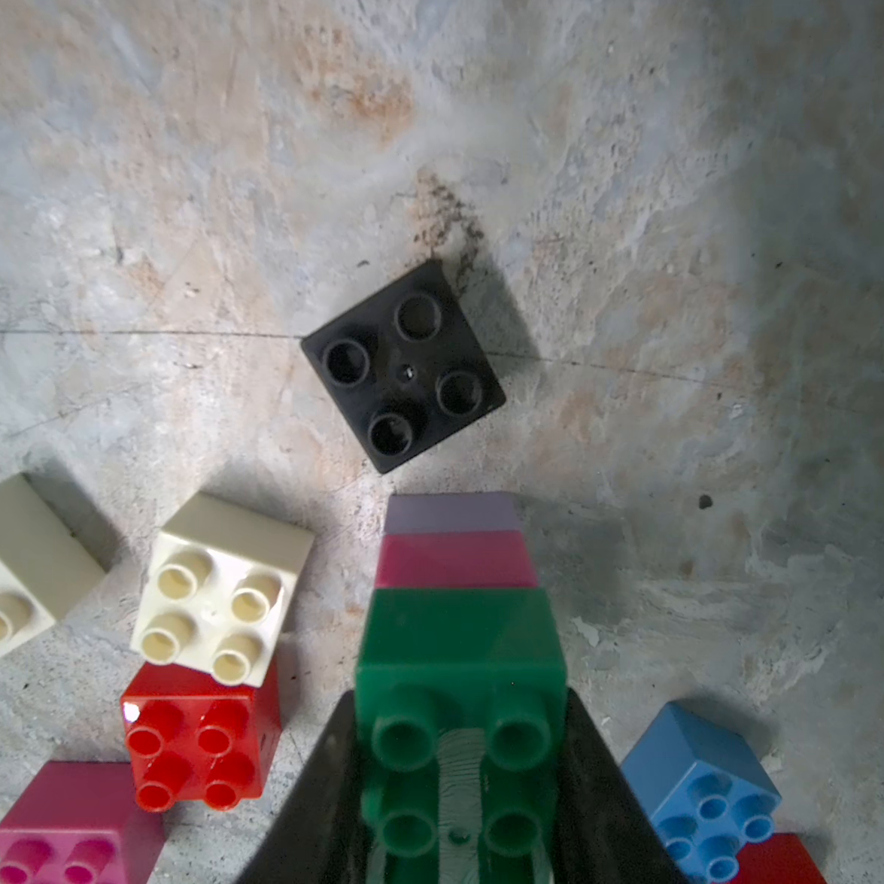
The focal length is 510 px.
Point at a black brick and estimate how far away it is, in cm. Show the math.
Pixel: (402, 363)
Edges: (366, 297), (449, 438)
Size in the image = √((449 - 366)² + (438 - 297)²) = 164 px
Real size ≈ 3.1 cm
Depth = focal length · real size / size in the image = 510 · 3.1 / 164 = 9.6 cm
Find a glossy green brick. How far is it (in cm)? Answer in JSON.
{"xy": [458, 645], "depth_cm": 7.8}
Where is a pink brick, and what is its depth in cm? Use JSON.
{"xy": [457, 561], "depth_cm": 10.1}
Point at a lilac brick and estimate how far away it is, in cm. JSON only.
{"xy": [453, 512], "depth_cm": 12.0}
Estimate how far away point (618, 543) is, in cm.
13.9
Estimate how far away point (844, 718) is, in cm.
16.4
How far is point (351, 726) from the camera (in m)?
0.082
